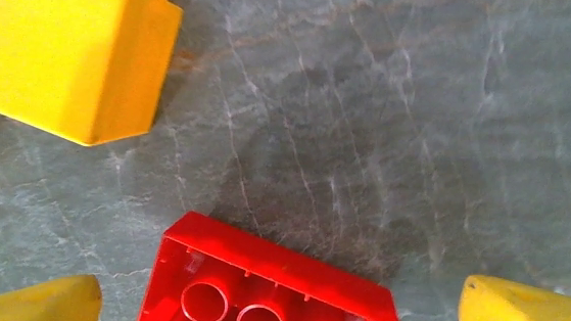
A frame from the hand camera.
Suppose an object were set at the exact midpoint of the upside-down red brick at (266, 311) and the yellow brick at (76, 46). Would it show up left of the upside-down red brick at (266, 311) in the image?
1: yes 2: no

1

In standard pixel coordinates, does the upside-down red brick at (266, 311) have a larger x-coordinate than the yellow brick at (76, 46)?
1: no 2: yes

2

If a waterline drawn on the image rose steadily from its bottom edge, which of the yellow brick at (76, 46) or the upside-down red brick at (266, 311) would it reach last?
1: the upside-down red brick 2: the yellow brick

2

